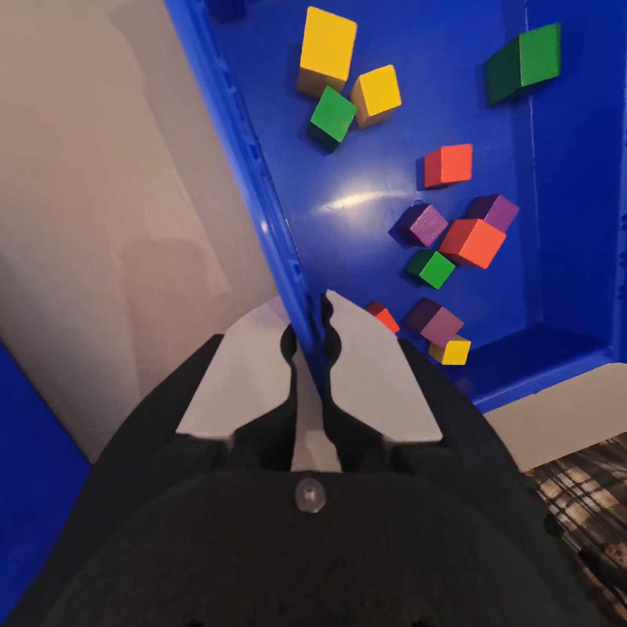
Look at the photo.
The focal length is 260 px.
What's the distance to the spot at column 570, row 290 from the camera position? Answer in a sentence.
=> In camera coordinates, the spot at column 570, row 290 has a depth of 7.9 inches.
The spot at column 250, row 160 — depth? Answer in a sentence.
=> The spot at column 250, row 160 sits 3.5 inches from the camera.
Does the camera see the spot at column 540, row 396 from a shorter distance than the spot at column 312, row 320?
=> no
What is the Euclidean distance between the spot at column 408, row 229 and the spot at column 322, row 466? Answer in a sentence.
=> The real-world distance between the spot at column 408, row 229 and the spot at column 322, row 466 is approximately 8.6 inches.
how far away is the spot at column 250, row 160 from the spot at column 442, row 223
Answer in a sentence.
=> A straight line from the spot at column 442, row 223 to the spot at column 250, row 160 would be 5.3 inches long.
Estimate how far from the lens the spot at column 322, row 466 is. Answer in a sentence.
=> From the lens, the spot at column 322, row 466 is about 9.7 inches away.
Guess how far the spot at column 442, row 223 is from the lens. Answer in a sentence.
=> In this image, the depth of the spot at column 442, row 223 is roughly 6.8 inches.
